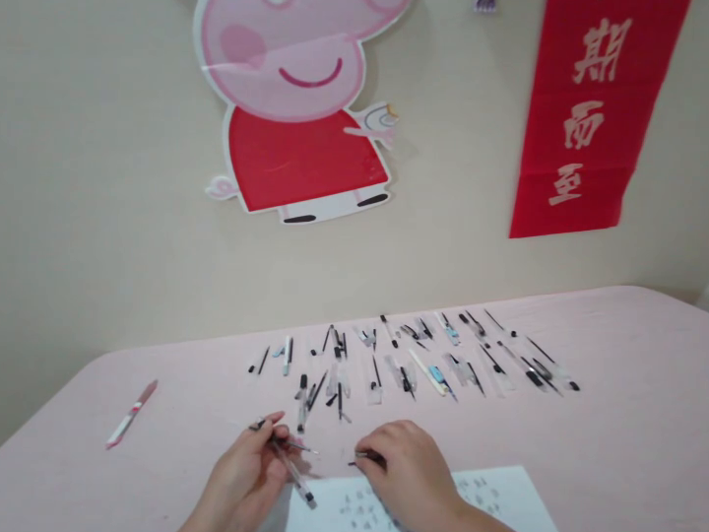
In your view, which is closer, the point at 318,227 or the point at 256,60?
the point at 256,60

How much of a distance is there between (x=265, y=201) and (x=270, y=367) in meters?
0.39

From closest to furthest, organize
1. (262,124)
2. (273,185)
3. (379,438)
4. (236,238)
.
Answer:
(379,438), (262,124), (273,185), (236,238)

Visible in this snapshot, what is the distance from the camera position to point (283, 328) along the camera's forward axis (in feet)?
2.22

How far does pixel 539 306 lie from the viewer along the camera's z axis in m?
0.67

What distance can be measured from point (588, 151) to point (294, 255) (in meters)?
0.56

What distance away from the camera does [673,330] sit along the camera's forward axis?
1.836 feet

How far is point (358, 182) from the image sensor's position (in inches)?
19.39

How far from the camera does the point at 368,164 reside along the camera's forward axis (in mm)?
474

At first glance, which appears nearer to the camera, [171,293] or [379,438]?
[379,438]

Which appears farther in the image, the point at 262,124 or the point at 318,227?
the point at 318,227

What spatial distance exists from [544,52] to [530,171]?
21.0 centimetres

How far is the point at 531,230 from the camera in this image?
0.60 metres

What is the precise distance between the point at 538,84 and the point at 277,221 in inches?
18.79

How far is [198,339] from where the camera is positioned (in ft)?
2.20

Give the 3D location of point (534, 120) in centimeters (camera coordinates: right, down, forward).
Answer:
(27.8, -30.0, 47.5)

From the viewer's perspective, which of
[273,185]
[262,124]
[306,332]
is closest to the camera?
[262,124]

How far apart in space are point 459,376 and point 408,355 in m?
0.10

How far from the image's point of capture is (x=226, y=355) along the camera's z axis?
0.61m

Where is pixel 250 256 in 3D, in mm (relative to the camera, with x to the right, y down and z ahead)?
(-192, -23, 564)

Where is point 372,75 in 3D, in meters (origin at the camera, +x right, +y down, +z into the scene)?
(0.024, -0.344, 0.411)

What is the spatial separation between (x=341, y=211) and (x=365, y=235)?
0.253ft

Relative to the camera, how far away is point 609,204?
1.911ft
